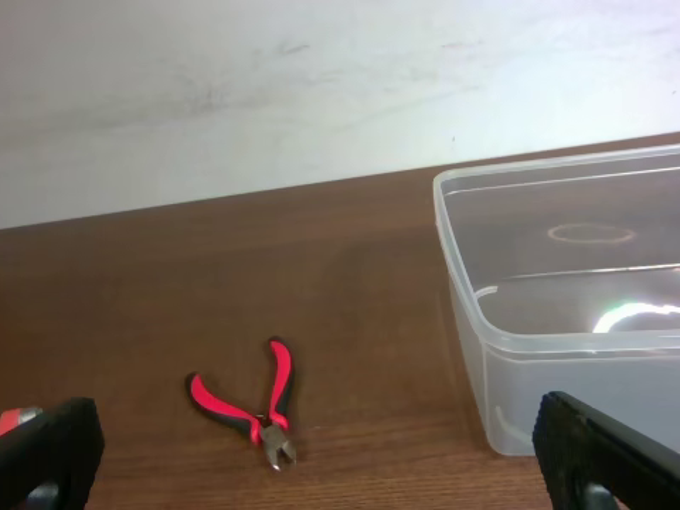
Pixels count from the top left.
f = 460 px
Query: What's the 3D distance the spot at x=393, y=310 to the white wall at x=293, y=99 in millimetres?
Result: 327 mm
Query: Where along the depth axis is the white wall at x=293, y=99, counting from the camera in millimetres?
Result: 575 mm
Query: camera to the spot at x=166, y=411 distance pls
(Unit: millimetres)
Result: 318 mm
